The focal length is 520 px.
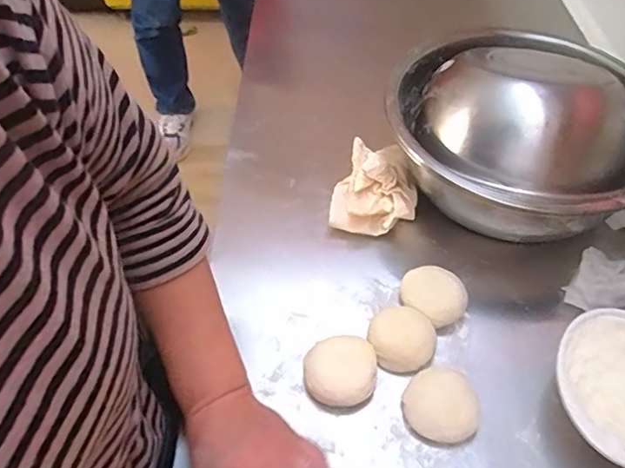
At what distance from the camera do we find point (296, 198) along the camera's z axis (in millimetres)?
660

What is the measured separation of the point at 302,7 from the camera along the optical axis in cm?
133.8

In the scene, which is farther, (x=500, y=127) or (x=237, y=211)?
(x=237, y=211)

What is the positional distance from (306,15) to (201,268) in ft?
3.520

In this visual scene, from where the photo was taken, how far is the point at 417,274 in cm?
55.4

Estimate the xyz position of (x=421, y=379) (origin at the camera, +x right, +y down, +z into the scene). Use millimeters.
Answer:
(102, 133, 482)

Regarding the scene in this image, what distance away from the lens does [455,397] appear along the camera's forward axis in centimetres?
46.8

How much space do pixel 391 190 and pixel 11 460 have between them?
45.2 cm

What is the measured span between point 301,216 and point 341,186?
0.063m

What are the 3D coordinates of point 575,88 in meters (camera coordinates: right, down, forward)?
(0.272, -0.151, 0.498)

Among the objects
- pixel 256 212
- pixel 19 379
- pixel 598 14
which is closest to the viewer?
pixel 19 379

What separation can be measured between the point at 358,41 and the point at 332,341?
1021mm

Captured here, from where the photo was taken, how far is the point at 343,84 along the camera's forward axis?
1.366m

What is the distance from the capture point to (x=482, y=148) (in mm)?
525

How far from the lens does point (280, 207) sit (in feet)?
2.147

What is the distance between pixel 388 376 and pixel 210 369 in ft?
0.560

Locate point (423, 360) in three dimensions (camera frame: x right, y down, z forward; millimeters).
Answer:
(109, 121, 503)

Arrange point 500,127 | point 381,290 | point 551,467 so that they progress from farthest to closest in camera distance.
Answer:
point 381,290 > point 500,127 > point 551,467

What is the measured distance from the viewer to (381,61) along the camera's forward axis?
52.26 inches

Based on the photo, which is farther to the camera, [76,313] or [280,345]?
[280,345]

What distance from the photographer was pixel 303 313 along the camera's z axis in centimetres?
55.3

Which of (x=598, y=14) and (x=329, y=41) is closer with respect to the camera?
(x=598, y=14)

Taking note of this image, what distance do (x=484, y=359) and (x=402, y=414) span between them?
0.115 meters
